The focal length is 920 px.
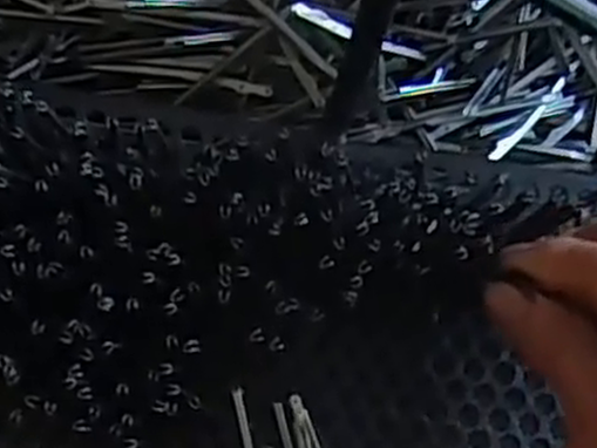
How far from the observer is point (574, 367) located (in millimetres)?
256

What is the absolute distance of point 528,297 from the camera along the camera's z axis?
265 mm

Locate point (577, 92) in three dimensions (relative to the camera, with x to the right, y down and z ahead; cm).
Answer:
(12.8, -5.8, 43.8)

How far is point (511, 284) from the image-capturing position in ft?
0.88

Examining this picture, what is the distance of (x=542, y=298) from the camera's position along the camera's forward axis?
10.34 inches

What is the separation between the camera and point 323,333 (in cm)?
34.0

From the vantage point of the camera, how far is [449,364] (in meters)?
0.34

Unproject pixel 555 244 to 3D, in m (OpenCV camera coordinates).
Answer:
(0.071, 0.007, 0.259)

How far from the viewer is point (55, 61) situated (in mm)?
410

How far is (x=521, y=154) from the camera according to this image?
424 mm

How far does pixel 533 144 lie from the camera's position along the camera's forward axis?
0.43 metres
